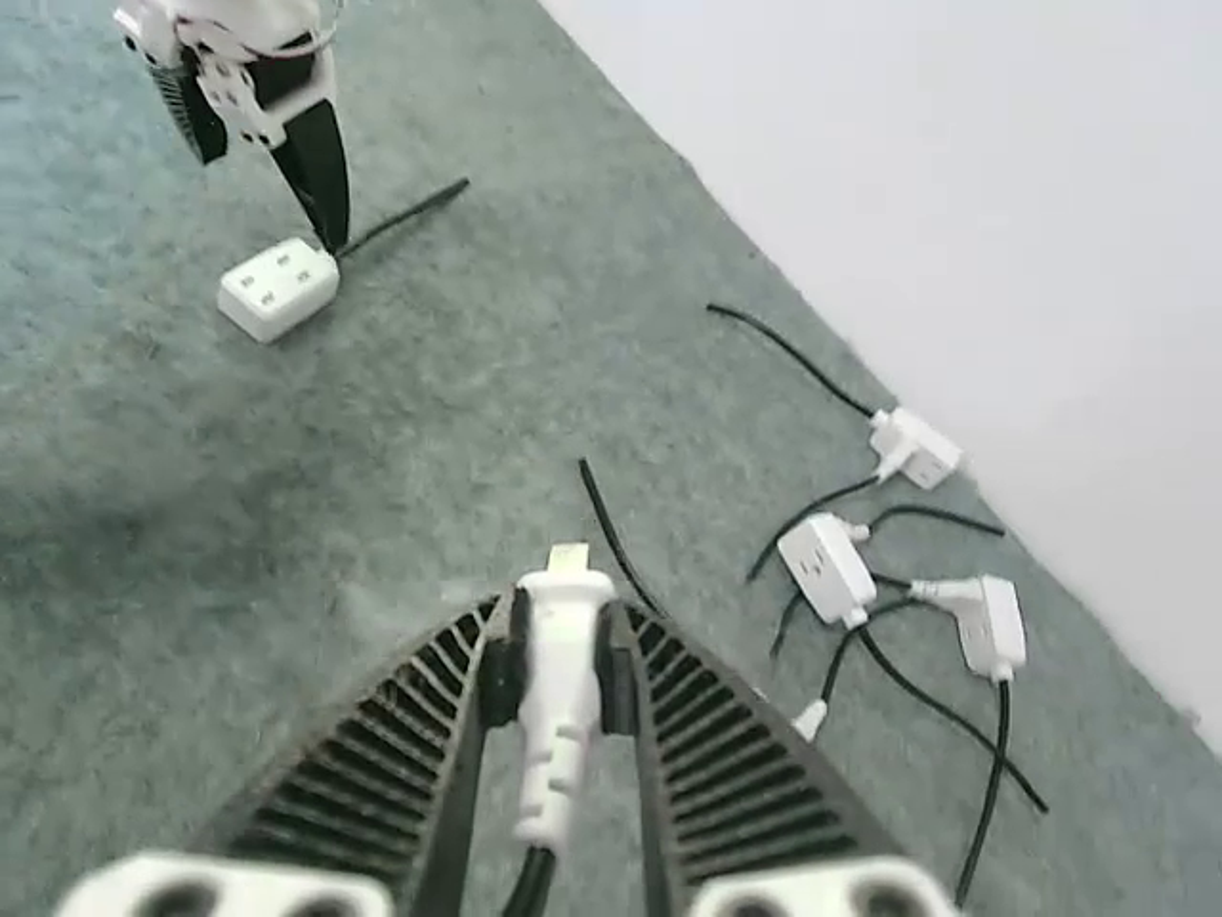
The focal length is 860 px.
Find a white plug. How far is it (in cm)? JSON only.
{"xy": [273, 291], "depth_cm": 38.7}
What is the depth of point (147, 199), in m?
0.41
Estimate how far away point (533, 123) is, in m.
0.58
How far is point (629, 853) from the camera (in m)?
0.34
